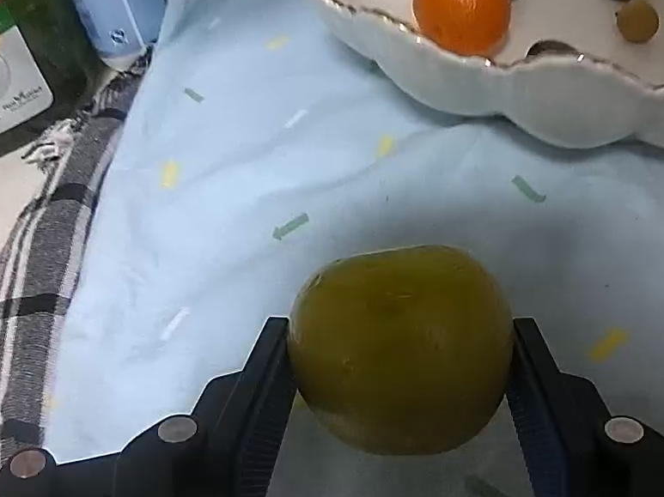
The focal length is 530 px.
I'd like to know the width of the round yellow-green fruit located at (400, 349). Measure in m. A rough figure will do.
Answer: 0.04 meters
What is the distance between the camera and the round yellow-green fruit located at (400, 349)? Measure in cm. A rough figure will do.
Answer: 9 centimeters
